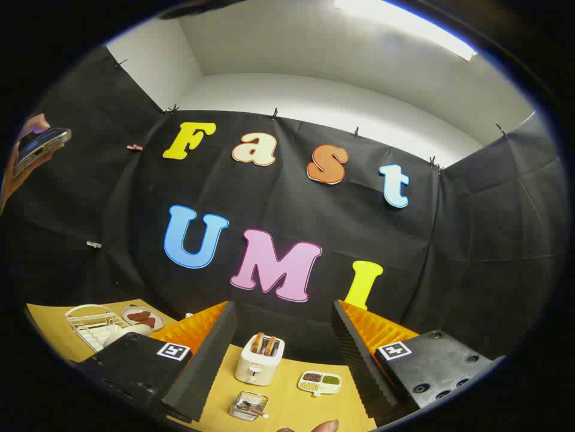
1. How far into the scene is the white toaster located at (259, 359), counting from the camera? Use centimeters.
41 cm
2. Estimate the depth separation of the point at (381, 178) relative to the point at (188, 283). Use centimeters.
12 cm
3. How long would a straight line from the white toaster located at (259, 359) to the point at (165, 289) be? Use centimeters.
64 cm
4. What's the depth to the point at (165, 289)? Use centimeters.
77 cm
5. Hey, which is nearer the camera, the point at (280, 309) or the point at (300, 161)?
The point at (280, 309)
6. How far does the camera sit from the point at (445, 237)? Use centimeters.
76 cm
